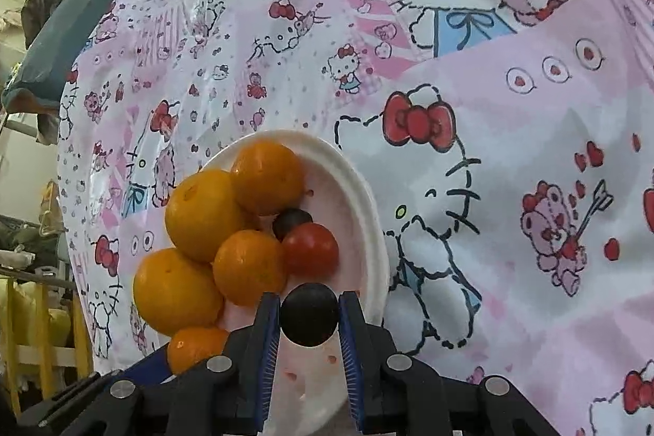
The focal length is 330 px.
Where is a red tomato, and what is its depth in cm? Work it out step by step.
Location: (311, 251)
Endpoints: (283, 250), (338, 250)
Apparent size = 338 - 283 = 55 px
Real size ≈ 2.9 cm
Distance = focal length * real size / apparent size = 330 * 2.9 / 55 = 17.4 cm
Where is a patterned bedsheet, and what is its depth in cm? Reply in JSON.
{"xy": [519, 51], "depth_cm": 12.4}
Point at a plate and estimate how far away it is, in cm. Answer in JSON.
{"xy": [309, 389], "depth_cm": 15.9}
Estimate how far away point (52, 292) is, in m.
1.56
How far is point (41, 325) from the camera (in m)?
1.13
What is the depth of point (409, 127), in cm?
15.6
